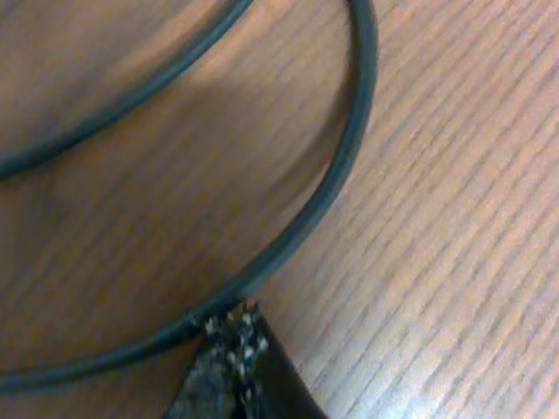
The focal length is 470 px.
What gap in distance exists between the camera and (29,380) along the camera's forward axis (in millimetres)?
90

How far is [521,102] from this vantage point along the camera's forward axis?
0.388 ft

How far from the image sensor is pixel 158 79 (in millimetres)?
100

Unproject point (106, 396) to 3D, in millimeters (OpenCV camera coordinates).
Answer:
(-35, 38, 94)

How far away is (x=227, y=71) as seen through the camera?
0.104 meters

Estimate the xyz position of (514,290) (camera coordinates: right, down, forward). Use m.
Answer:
(0.052, 0.018, 0.114)

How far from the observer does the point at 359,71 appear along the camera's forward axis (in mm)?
110

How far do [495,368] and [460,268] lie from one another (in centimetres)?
2.3

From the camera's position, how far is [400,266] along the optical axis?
0.109 meters

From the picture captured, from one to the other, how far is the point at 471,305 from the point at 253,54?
0.074 m

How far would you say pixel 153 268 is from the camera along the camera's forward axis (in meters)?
0.098

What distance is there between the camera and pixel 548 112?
11.9 centimetres

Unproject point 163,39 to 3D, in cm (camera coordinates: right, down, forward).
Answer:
(-2.6, -3.8, 10.2)

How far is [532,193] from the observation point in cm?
11.7

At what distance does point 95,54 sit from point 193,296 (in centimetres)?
5.7

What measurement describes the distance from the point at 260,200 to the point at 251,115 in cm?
1.9

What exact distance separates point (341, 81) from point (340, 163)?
19 millimetres
